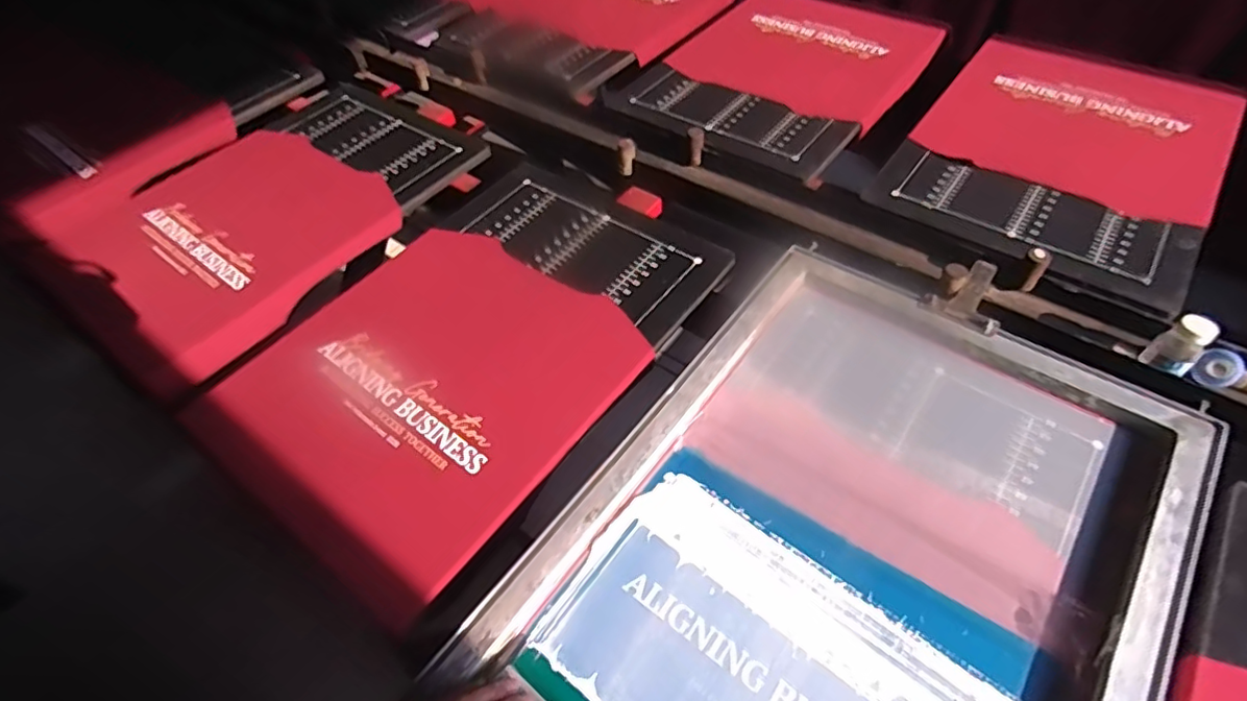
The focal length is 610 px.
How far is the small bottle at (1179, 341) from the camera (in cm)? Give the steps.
Edges: (1205, 315), (1158, 370)
Physical size: about 7.6 cm
Size in pixels = sqrt((1205 - 1158)^2 + (370 - 315)^2) = 72 px
Depth = focal length * physical size / size in pixels = 610 * 7.6 / 72 = 64.4 cm
